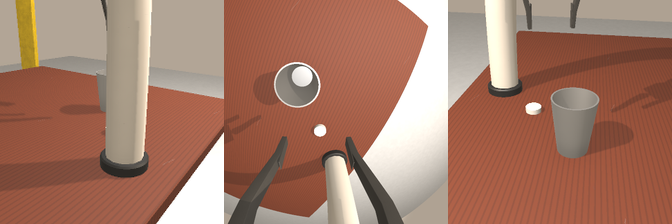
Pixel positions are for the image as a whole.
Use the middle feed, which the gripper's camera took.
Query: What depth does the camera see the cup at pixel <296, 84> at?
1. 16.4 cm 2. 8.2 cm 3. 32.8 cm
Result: 3
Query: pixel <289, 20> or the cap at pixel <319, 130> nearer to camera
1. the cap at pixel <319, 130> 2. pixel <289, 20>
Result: 2
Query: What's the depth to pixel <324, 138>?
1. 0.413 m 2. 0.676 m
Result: 1
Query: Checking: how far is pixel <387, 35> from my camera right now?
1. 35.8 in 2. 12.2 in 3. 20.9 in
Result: 2
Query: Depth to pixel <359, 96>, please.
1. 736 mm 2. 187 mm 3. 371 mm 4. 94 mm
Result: 3
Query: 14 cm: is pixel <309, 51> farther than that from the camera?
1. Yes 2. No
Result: 1
